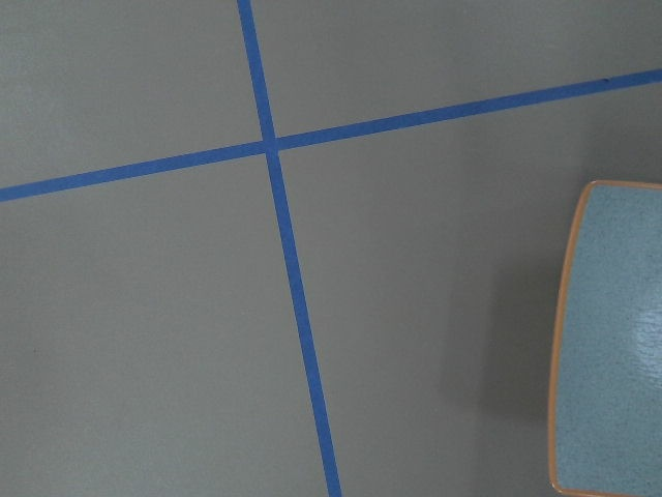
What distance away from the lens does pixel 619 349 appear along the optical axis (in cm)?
32.6

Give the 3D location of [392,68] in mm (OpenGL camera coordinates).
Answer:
(48, 141, -373)

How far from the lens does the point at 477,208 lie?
1.228 ft

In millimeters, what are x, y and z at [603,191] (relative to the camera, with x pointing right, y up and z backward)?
(175, 38, -308)

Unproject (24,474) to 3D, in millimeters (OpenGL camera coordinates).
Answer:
(-239, -174, -371)

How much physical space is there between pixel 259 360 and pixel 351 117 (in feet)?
0.66

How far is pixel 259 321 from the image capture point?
0.37m

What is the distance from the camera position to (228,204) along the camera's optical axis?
37.2 cm

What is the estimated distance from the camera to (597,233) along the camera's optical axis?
315 millimetres

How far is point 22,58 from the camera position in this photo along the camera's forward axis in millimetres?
369

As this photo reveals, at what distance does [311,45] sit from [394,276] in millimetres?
191

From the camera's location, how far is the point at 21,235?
370 mm

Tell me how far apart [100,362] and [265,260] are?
0.15 metres

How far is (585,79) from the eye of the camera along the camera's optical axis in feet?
1.23

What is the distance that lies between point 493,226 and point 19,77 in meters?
0.39

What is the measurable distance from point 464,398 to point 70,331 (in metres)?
0.31

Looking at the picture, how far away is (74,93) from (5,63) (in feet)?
0.19

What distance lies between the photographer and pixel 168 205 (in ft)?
1.22
